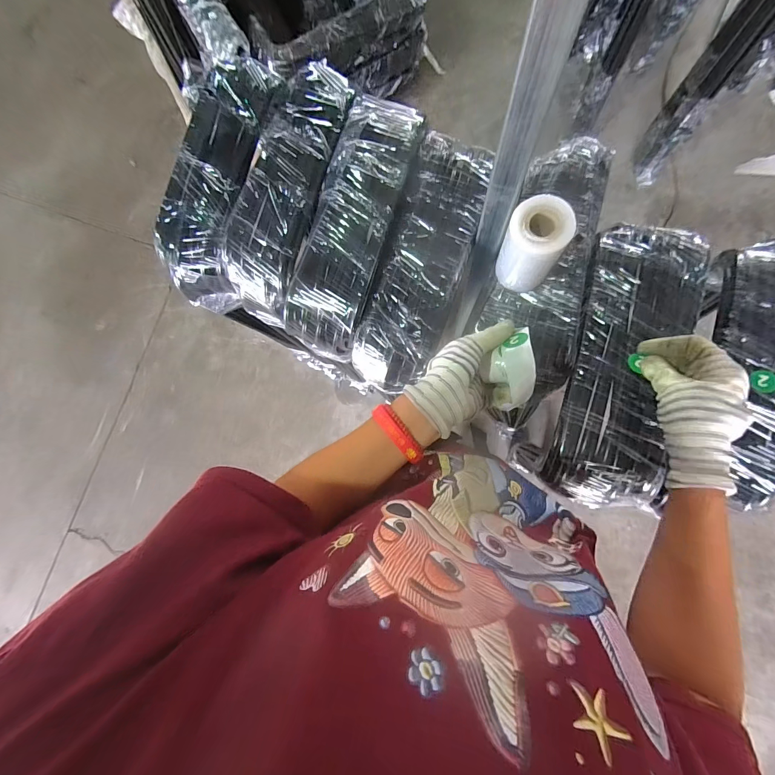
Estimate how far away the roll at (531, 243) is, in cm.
39.3
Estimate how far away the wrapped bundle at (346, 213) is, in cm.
49.0
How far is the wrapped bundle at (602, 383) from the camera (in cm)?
43.0
